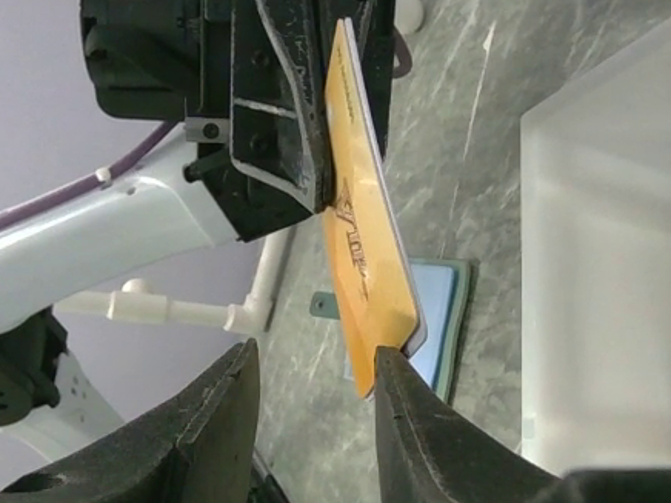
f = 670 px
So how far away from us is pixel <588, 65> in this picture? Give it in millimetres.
Approx. 362 millimetres
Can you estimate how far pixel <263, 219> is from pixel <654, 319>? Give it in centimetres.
Approx. 20.7 centimetres
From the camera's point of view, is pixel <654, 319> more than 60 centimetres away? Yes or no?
No
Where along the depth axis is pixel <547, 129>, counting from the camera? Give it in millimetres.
Approx. 257 millimetres
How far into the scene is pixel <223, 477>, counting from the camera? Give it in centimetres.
Approx. 10.1 centimetres
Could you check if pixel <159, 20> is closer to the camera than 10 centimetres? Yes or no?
No
